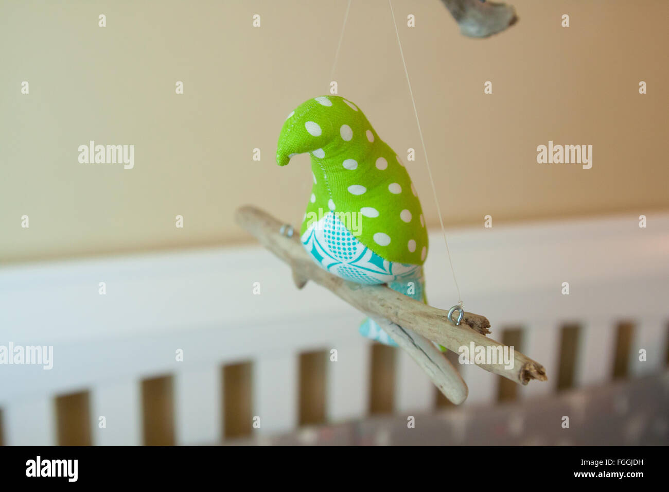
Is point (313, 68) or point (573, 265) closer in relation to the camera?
point (313, 68)

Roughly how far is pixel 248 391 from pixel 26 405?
0.38 m

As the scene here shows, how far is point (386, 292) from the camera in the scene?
1.62 ft

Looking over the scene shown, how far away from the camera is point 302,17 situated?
981mm

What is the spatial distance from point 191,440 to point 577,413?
2.78ft

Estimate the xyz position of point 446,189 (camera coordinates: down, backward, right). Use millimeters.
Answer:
(-111, -1148, 219)

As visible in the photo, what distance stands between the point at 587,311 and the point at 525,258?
0.71ft

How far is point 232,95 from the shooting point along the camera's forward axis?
38.5 inches

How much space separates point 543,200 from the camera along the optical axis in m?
1.25

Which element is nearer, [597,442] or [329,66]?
[329,66]

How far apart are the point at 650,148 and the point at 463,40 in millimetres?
535

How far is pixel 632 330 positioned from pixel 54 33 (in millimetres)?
1357

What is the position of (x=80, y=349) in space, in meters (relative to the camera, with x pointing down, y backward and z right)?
(0.16, -0.92, -0.40)

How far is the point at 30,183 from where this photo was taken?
91 centimetres

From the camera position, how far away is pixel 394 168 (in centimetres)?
48

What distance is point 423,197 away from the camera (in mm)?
1111

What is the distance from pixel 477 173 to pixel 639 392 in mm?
656

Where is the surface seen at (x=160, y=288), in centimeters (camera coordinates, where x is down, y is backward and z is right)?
(7, -97, -29)

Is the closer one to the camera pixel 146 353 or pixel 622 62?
pixel 146 353

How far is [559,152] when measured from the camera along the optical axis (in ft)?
4.02

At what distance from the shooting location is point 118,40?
91 cm
